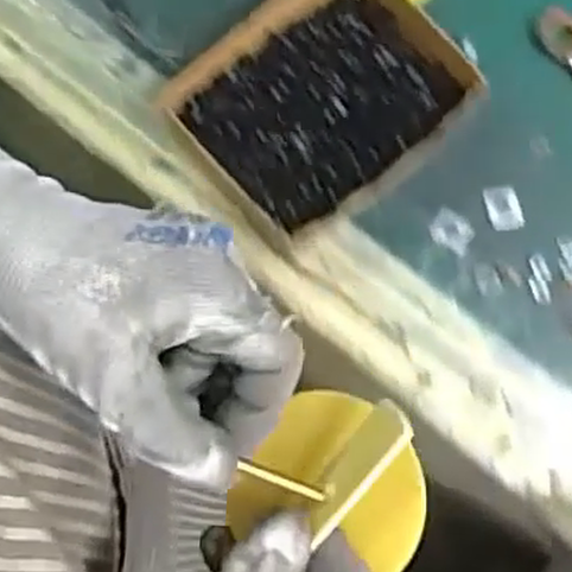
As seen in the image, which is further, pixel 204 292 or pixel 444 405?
pixel 444 405

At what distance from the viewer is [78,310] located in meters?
0.28

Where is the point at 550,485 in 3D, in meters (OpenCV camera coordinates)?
(0.158, 0.120, 0.551)

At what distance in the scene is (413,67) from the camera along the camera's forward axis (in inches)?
23.26

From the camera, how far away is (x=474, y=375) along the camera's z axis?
57.4 centimetres

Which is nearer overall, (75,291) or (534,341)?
(75,291)

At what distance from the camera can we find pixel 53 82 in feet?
2.02

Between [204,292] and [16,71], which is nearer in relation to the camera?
[204,292]

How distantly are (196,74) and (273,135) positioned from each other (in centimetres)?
6.6

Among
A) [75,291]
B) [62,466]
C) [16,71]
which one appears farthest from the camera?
[16,71]

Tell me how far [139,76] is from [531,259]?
0.29 metres

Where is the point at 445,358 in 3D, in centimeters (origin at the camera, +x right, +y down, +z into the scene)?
(10.1, 4.6, 57.7)

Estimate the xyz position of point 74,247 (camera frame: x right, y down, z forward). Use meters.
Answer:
(-0.068, -0.012, 0.282)

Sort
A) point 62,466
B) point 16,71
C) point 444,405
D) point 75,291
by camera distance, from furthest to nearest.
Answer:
point 16,71
point 444,405
point 62,466
point 75,291

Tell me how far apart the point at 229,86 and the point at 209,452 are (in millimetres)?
345

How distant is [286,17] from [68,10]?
16.6 cm

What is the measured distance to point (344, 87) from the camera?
0.59m

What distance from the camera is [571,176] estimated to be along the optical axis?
59.8cm

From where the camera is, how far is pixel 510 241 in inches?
23.29

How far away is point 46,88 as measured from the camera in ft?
2.03

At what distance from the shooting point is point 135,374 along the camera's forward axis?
0.925 feet

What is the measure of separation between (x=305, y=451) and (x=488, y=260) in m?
0.29

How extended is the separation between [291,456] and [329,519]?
3.0cm
